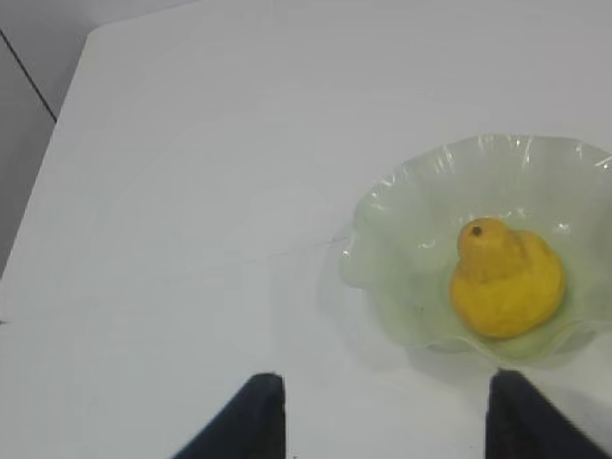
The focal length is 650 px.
### What's the z-distance of the ruffled green plate from the camera?
approx. 48.7 centimeters

### Width of the pear please.
approx. 7.0 centimeters

### Estimate the true distance between the pear at (504, 278) and the ruffled green plate at (385, 236).
approx. 11.6 centimeters

